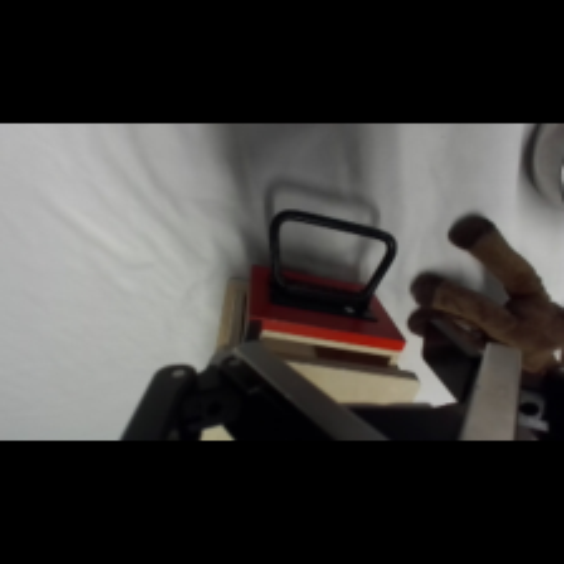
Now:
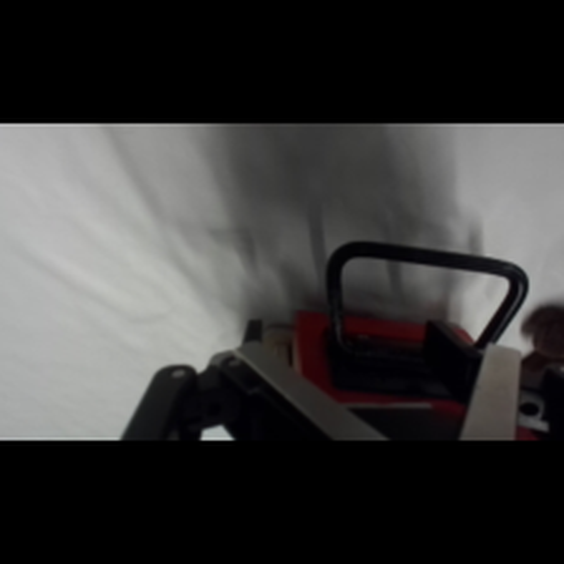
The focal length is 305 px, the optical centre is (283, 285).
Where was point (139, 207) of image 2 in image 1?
[141, 179]
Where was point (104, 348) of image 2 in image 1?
[100, 289]
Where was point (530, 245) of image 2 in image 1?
[410, 227]
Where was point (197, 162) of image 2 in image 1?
[186, 150]
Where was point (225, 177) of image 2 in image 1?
[204, 162]
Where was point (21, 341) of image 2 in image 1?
[32, 279]
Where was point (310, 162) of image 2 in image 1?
[264, 157]
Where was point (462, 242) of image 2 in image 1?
[365, 222]
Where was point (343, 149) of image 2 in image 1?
[285, 151]
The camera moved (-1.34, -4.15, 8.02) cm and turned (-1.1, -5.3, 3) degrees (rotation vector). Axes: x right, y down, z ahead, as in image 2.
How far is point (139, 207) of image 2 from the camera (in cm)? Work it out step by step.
In image 1: (141, 179)
Lens distortion: small
Without the rotation = (141, 179) rotated by (1.1, 5.3, -3) degrees = (168, 183)
Shift in x = 168 − 139 = 29 px
Pixels from centre = 168 − 283 = -115 px
Depth = (focal length × move right − pixels from centre × move ahead) / shift = (305 × (-1.34) − (-115) × 8.02) / 29 = (-408.7 − (-922.3)) / 29 = 513.6 / 29 = 17.7 cm
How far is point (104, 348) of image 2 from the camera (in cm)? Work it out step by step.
In image 1: (100, 289)
Lens distortion: small
Without the rotation = (100, 289) rotated by (1.1, 5.3, -3) degrees = (137, 291)
Shift in y = 291 − 348 = -57 px
Pixels from centre = 291 − 285 = 6 px
Depth = (focal length × move down − pixels from centre × move ahead) / shift = (305 × (-4.15) − 6 × 8.02) / (-57) = (-1265.75 − 48.12) / (-57) = -1313.87 / (-57) = 23.1 cm
